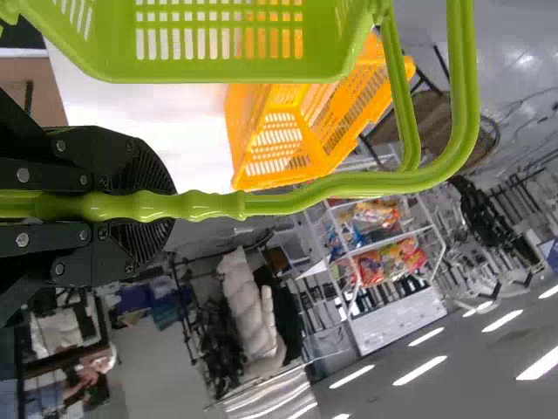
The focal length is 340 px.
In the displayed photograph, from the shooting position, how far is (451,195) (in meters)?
3.883

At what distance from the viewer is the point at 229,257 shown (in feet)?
12.215

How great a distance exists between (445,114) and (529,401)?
3.517 meters

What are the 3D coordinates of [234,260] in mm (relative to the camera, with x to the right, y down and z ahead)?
(-481, 592, 3733)

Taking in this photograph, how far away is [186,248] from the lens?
3629mm

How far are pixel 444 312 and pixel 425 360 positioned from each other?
18.083 ft

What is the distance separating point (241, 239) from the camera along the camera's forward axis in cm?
405.0

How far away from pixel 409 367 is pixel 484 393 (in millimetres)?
2710

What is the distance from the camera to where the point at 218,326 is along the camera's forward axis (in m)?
3.355

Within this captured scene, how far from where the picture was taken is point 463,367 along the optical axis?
5461 mm

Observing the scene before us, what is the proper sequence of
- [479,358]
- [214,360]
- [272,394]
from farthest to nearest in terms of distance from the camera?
1. [479,358]
2. [272,394]
3. [214,360]

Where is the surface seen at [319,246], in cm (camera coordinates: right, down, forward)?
(25.4, 24.9, 211.9)

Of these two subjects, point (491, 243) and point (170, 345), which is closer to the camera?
point (491, 243)

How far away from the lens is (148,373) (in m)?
4.429

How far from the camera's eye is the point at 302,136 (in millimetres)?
836

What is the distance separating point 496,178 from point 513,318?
288.7 cm

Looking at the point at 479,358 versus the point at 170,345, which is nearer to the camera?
the point at 170,345

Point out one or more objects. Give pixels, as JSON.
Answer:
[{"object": "green handle", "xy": [349, 185]}, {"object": "green basket", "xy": [219, 69]}]
